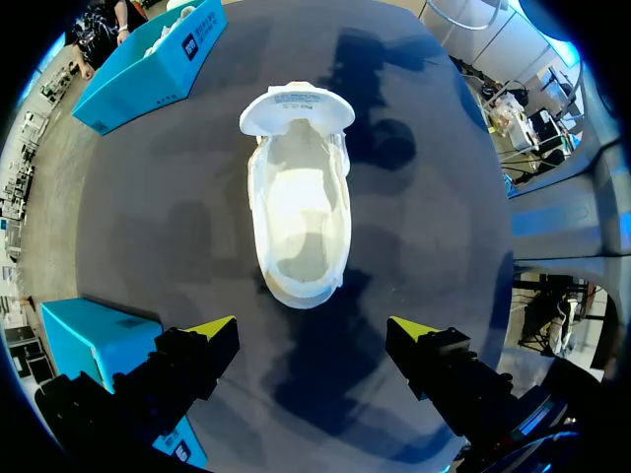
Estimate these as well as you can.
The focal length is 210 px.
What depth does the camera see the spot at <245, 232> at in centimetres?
26.2 centimetres.
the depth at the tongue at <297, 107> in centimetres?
11.6 centimetres.
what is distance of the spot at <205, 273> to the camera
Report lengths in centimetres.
25.5 centimetres.
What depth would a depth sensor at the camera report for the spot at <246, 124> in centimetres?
11.8 centimetres.
